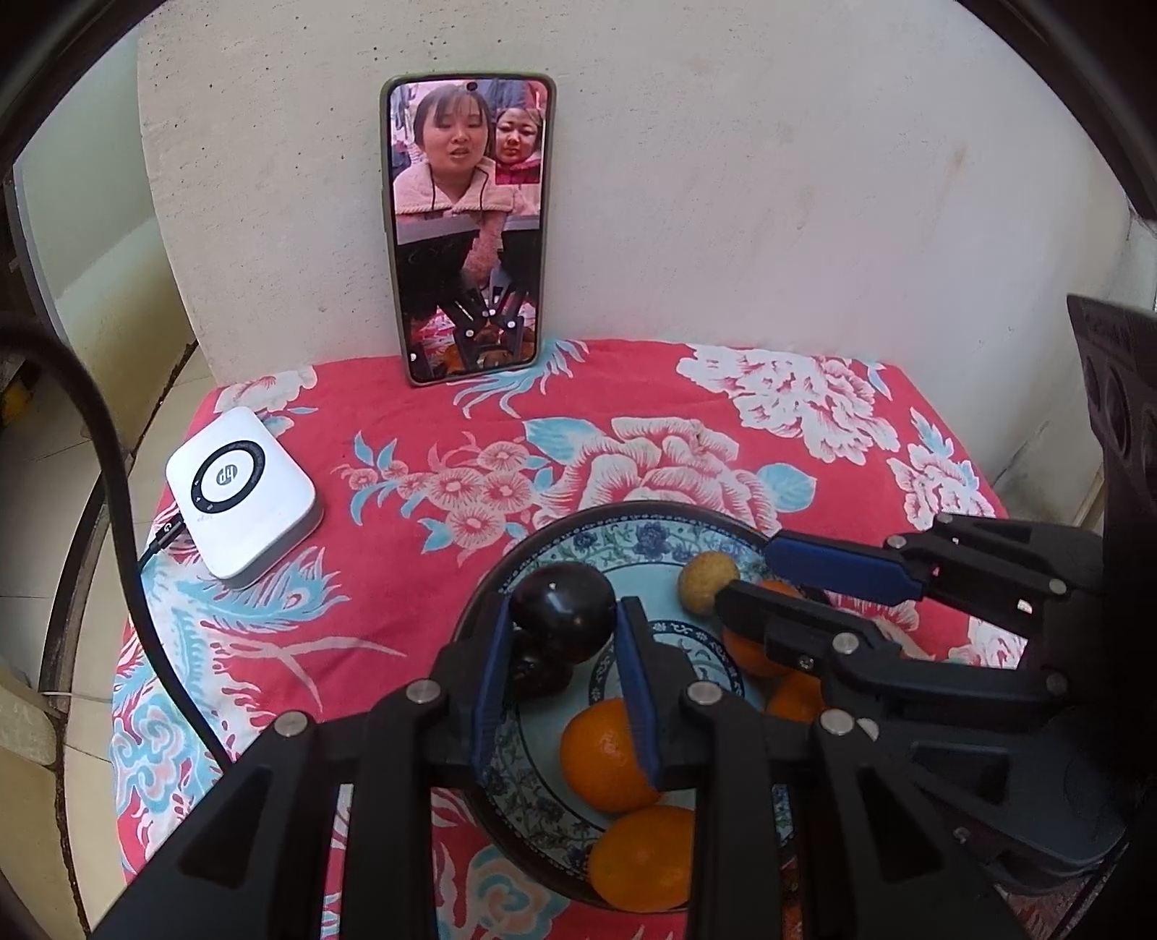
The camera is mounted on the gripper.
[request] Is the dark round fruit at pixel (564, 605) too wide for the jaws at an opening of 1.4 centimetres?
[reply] Yes
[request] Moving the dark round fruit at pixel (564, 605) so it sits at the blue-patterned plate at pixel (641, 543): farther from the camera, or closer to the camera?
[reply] farther
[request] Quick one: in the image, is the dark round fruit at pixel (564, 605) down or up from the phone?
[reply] down
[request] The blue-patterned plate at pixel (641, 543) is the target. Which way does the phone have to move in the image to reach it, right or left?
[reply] right
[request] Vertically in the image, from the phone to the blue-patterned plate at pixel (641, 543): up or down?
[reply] down
